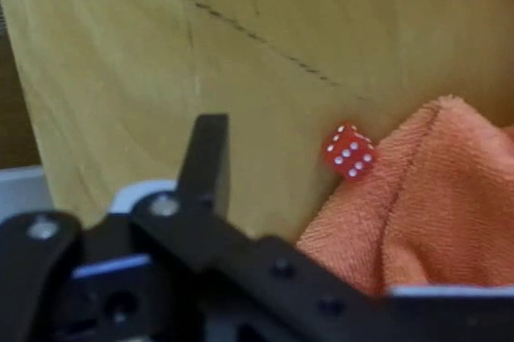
How wide does the hand have to open to take the red die near (351,155)?
0.8 inches.
